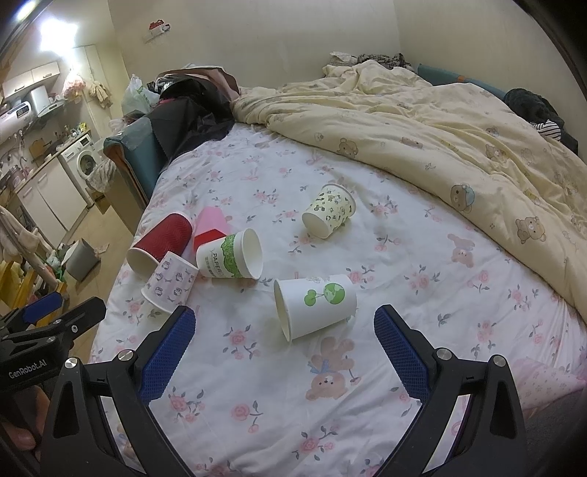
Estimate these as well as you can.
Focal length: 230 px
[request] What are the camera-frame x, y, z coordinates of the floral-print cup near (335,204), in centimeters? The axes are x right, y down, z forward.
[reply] (7.8, -6.1, 33.9)
